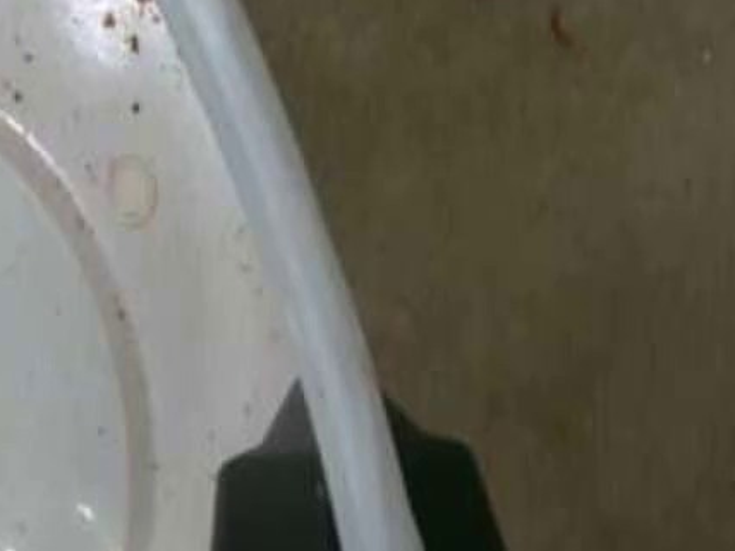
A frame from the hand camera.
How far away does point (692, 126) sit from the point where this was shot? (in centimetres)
68.3cm.

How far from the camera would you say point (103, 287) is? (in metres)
0.172m.

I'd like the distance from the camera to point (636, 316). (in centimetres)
71.0cm.

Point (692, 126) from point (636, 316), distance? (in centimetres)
11.8cm.

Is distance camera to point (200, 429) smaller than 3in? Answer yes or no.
No.

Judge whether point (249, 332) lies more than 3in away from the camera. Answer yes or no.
Yes.

